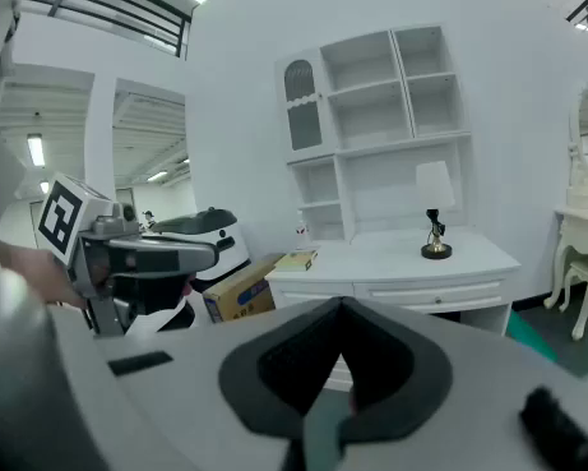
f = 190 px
- Between the lamp @ [435, 211] and the point at [422, 161], which is at greater depth?
- the point at [422, 161]
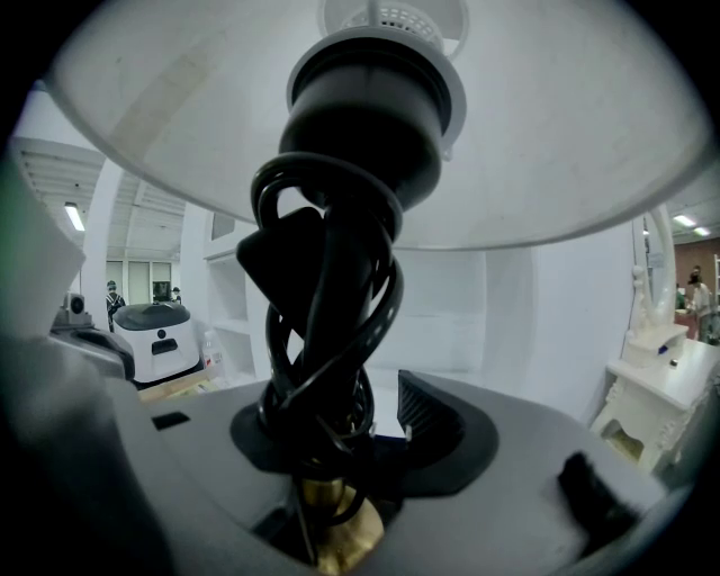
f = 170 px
- Between the point at [243, 392] and the point at [464, 358], which is at greater depth?
- the point at [464, 358]
